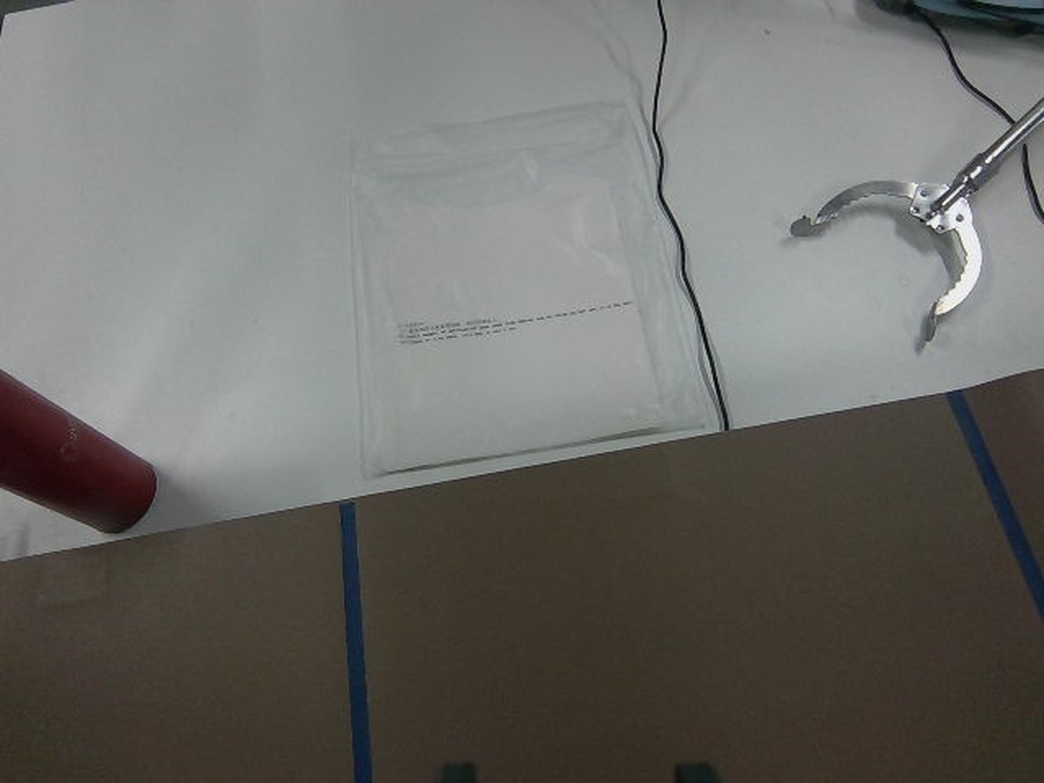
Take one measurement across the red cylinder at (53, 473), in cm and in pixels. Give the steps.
Physical size: about 6.3 cm
Edges: (35, 503), (85, 423)
Apparent size = sqrt((85 - 35)^2 + (503 - 423)^2) = 94 px
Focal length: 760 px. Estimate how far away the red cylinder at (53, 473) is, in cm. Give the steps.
Depth = focal length * physical size / apparent size = 760 * 6.3 / 94 = 50.9 cm
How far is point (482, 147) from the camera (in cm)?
73.6
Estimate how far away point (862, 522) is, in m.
0.463
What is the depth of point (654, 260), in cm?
67.1
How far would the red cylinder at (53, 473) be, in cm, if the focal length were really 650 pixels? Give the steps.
Depth = focal length * physical size / apparent size = 650 * 6.3 / 94 = 43.6 cm
